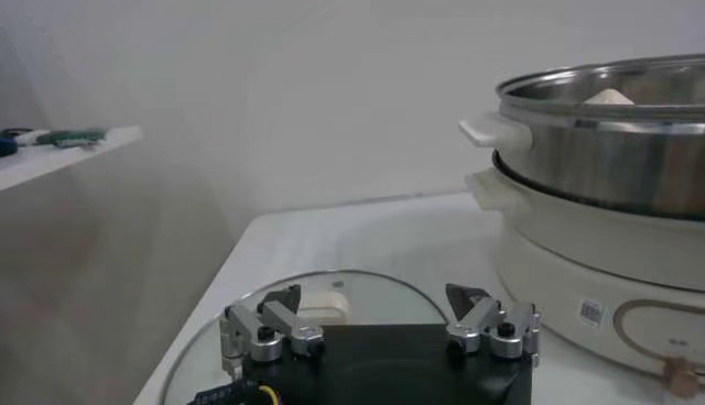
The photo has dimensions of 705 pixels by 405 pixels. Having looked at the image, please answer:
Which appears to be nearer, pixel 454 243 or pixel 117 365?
pixel 454 243

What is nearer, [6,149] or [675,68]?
[675,68]

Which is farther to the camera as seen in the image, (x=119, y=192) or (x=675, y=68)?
(x=119, y=192)

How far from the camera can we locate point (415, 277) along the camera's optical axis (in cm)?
45.4

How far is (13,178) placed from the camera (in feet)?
1.234

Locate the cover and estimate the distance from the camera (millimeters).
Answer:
(321, 303), 326 millimeters

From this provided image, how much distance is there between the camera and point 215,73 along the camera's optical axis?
0.601 m

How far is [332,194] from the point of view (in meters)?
0.688

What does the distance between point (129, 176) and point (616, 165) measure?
74.2cm

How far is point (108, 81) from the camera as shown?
60.9 cm

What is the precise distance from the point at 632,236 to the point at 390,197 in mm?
459

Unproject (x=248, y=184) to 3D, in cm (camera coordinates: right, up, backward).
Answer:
(-20.3, 4.1, -68.2)

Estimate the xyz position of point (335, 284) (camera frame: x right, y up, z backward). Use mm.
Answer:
(-26, -97, -449)

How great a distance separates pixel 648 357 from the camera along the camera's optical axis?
272 mm

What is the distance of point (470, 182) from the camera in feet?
1.246

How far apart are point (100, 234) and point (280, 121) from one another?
444 millimetres

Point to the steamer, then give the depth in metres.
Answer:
[617,165], 0.241 metres

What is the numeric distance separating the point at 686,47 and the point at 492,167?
1.609 feet

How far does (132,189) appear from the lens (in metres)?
0.686
